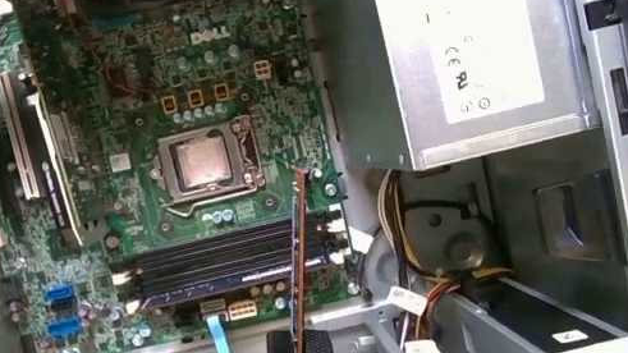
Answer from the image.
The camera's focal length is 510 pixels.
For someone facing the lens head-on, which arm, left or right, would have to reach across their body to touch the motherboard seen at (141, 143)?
left
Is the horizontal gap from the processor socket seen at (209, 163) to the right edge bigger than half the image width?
yes
